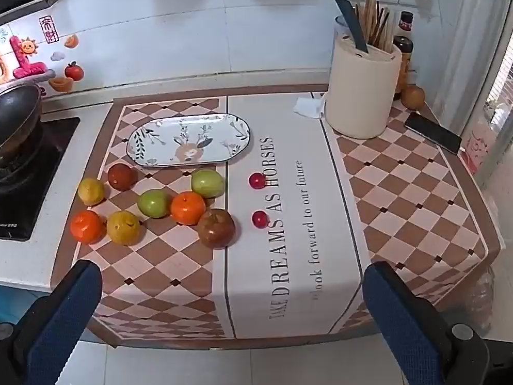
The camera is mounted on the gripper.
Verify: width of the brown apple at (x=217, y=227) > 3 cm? Yes
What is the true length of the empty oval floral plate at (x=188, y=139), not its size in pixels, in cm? 28.7 cm
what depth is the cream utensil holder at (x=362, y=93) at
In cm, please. 61.1 cm
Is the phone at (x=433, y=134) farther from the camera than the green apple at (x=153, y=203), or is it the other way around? The phone
